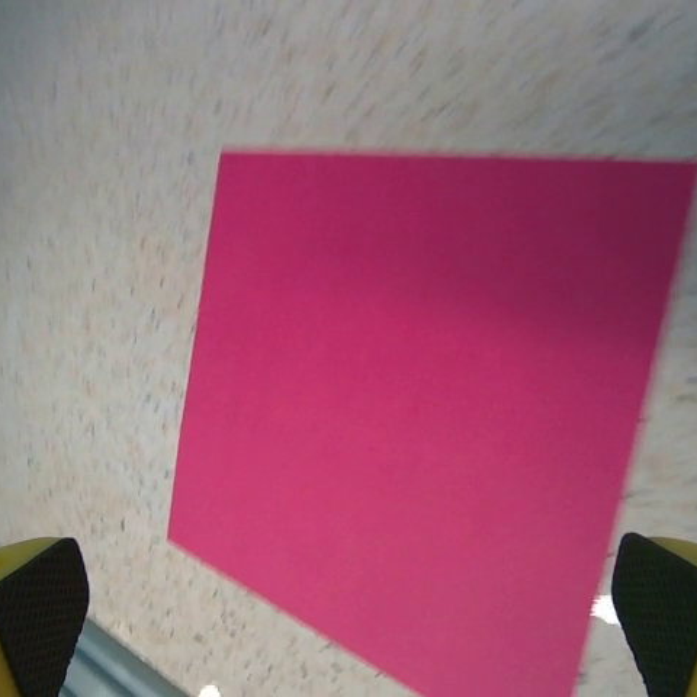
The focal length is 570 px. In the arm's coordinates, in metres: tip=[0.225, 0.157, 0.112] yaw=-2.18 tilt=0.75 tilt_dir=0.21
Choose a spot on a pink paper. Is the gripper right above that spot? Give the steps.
Pink paper: pixel (429, 330)
Going straight down, the gripper lands at: (535, 467)
Gap right in the image ~ -0.036 m
Gap up in the image ~ 0.045 m
Image right, in the arm's axes = (cos(yaw), sin(yaw)) = (cos(-2.18), sin(-2.18)) = (-0.572, -0.820)
Image up, in the arm's axes = (-sin(yaw), cos(yaw)) = (0.820, -0.572)
Move = gap right * image right + gap up * image up = -0.036 * (-0.572, -0.820) + 0.045 * (0.820, -0.572) = (0.057, 0.004) m
Goal = tip + move = (0.225, 0.157) + (0.057, 0.004) = (0.282, 0.161) m
Distance to move = sqrt(0.057**2 + 0.004**2) = 0.057 m
Lined up (within 0.02 m)? 0.057 >= 0.02, so no
